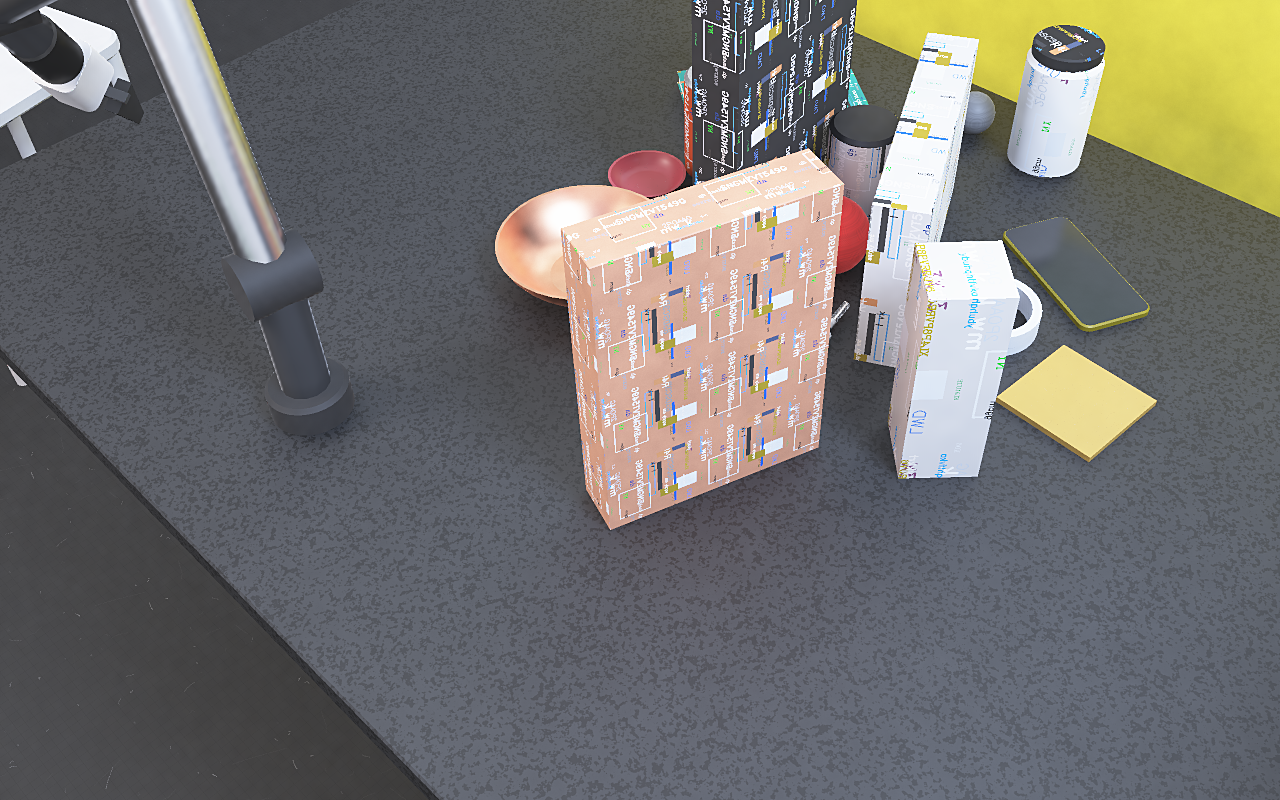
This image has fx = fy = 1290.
Q: In three-dimensional space, how far apart are the ball at pixel (978, 113) and the box at pixel (950, 357)? Reply in plain English.
A: They're about 52.9 centimeters apart.
Q: How do the box at pixel (950, 357) and the bowl at pixel (647, 173) compare, which is closer to the camera? Reply in plain English.
A: Pretty sure it's the box.
Q: Is the distance from the camera to the ball at pixel (978, 113) greater than the distance to pixel (865, 308)? Answer yes or no.
A: Yes
Q: Depth of pixel (1016, 79) from the viewer? Reply in plain English.
A: It's about 166.3 centimeters away.
